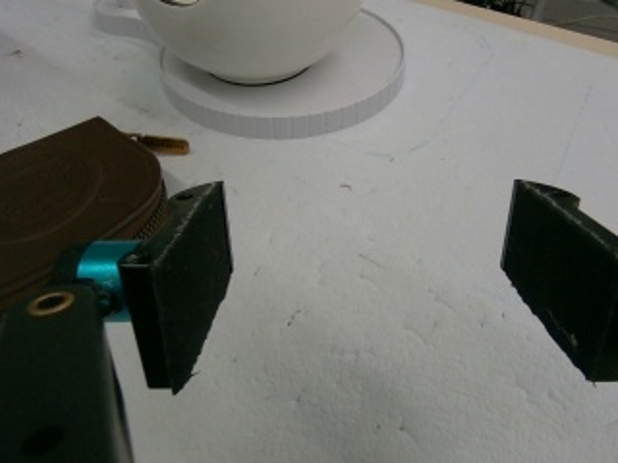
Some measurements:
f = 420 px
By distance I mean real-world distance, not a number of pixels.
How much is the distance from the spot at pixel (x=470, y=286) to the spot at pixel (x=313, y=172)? 10.0 centimeters.
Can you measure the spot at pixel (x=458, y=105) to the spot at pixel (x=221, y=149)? 15.1 centimeters.
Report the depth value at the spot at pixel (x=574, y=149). 23.3 centimeters.
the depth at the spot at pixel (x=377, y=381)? 15.4 centimeters.
